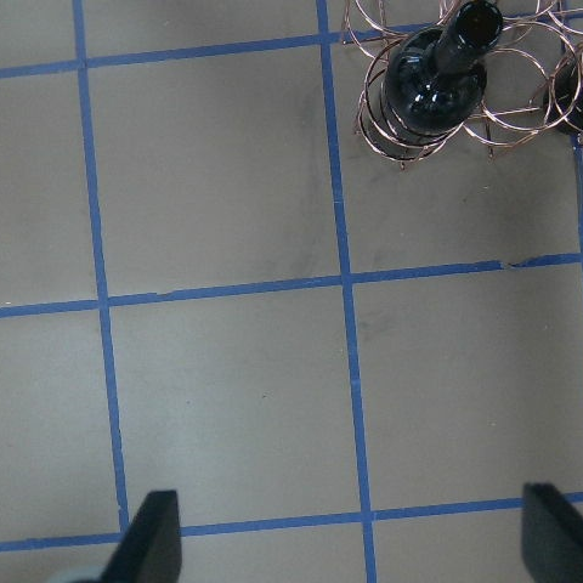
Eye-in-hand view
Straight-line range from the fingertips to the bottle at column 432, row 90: 11.7 in.
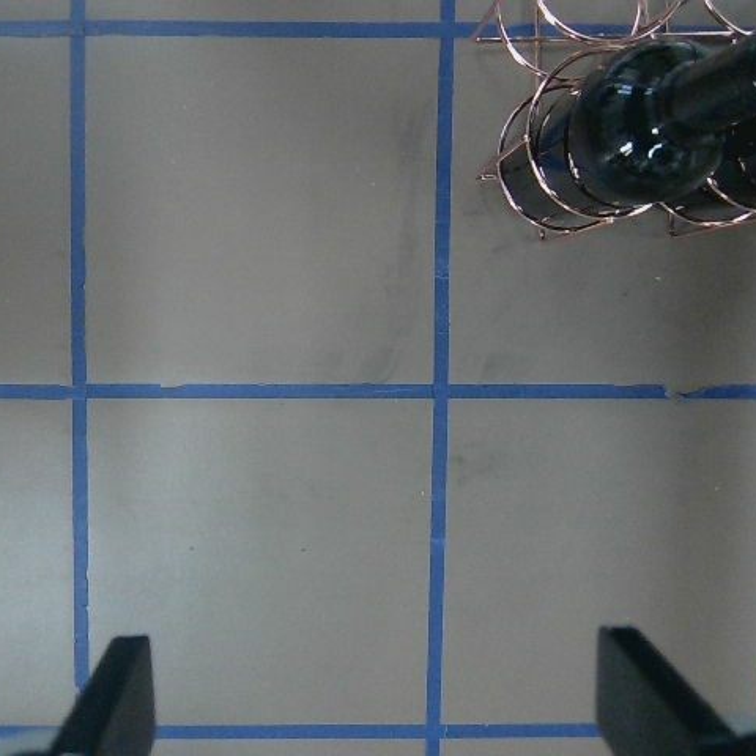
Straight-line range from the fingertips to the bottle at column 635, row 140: 10.1 in.
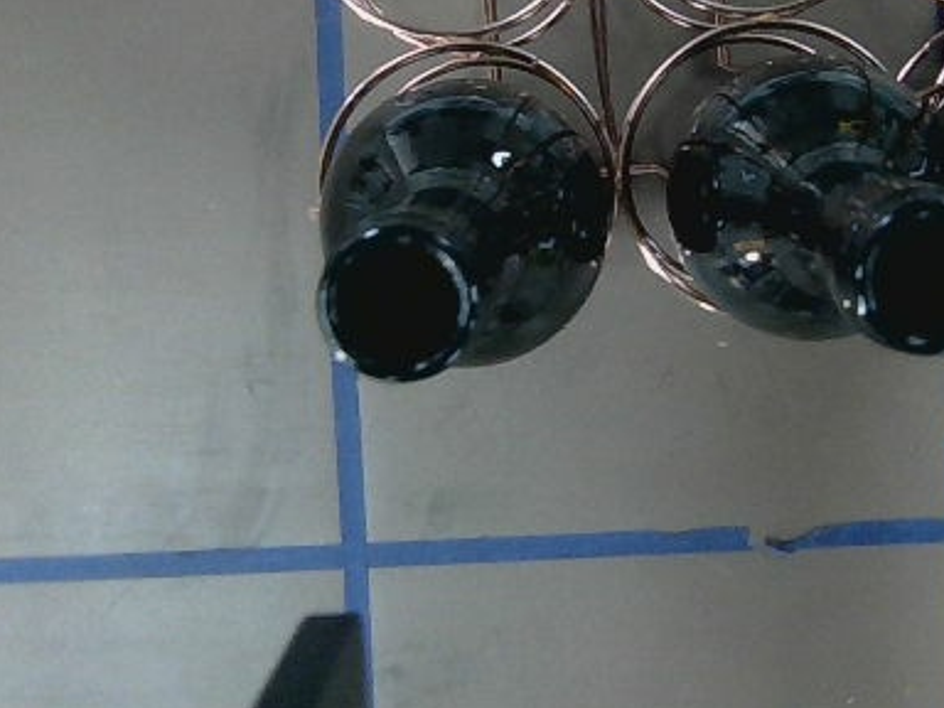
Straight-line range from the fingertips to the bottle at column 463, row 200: 3.5 in.
